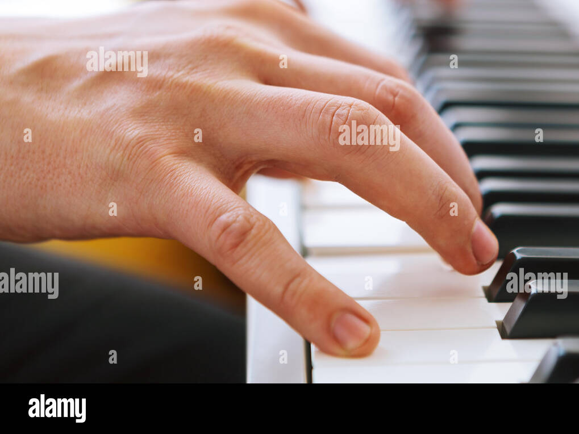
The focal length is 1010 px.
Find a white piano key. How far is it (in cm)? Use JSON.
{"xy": [440, 348], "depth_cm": 24.5}
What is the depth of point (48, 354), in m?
0.313
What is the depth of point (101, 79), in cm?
27.9
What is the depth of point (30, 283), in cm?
34.0
